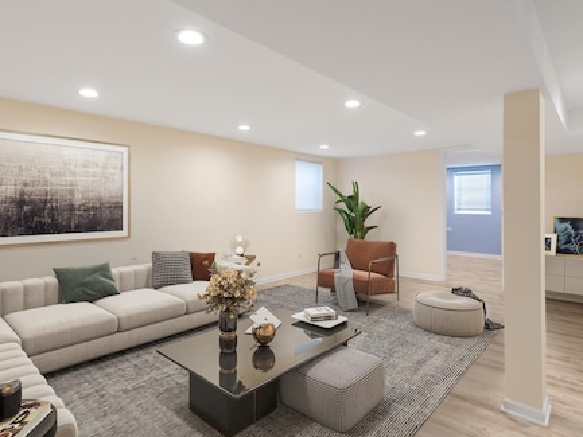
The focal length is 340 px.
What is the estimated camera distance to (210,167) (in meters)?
5.05

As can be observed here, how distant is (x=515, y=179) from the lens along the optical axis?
7.57 ft

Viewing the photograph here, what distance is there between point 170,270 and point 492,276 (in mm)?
6025

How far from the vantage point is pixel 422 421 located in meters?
2.27

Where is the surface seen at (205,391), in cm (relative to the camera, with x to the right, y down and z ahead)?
(-57, 113, 222)

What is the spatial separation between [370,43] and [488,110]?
1.60 m

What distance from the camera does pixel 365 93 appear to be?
239 cm

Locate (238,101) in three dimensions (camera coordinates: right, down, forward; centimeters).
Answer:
(-53, -118, 330)

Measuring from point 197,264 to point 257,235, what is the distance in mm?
1755

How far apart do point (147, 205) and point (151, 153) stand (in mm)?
675

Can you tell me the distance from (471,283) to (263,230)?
385 cm

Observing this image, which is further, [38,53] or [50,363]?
[50,363]

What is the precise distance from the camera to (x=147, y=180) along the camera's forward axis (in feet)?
14.1

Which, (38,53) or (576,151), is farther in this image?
(576,151)

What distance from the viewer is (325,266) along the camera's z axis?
7.34 meters

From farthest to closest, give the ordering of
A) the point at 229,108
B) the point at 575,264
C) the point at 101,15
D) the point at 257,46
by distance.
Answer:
1. the point at 575,264
2. the point at 229,108
3. the point at 257,46
4. the point at 101,15

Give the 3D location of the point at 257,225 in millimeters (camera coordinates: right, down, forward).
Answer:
(-601, 101, 5853)

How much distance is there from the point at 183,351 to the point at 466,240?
849 centimetres

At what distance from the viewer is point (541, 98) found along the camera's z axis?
2.29m

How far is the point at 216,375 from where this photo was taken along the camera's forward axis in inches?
82.6

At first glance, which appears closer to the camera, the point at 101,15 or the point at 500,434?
the point at 101,15

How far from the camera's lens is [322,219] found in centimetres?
722

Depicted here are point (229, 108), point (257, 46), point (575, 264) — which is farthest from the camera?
point (575, 264)
